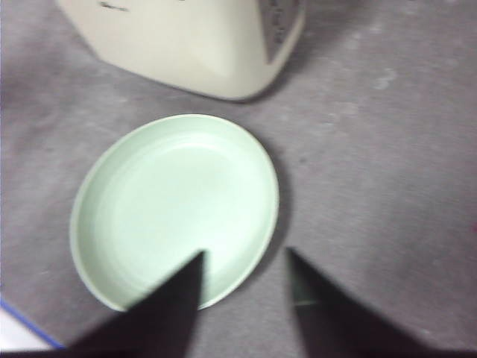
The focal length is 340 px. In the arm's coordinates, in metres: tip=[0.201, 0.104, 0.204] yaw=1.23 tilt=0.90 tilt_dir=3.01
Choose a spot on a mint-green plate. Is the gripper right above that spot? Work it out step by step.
Mint-green plate: pixel (186, 186)
Where the gripper would land: (298, 318)
Error right in the picture ≈ -0.105 m
Error up in the picture ≈ 0.126 m
Picture right, in the arm's axes = (cos(yaw), sin(yaw)) = (cos(1.23), sin(1.23)) = (0.334, 0.942)
Picture up, in the arm's axes = (-sin(yaw), cos(yaw)) = (-0.942, 0.334)
Move = error right × picture right + error up × picture up = -0.105 × (0.334, 0.942) + 0.126 × (-0.942, 0.334) = (-0.154, -0.057) m
Goal = tip + move = (0.201, 0.104) + (-0.154, -0.057) = (0.047, 0.047) m
Length of the move = √((-0.154)² + (-0.057)²) = 0.164 m
Lined up (within 0.02 m)? 0.164 ≥ 0.02, so no
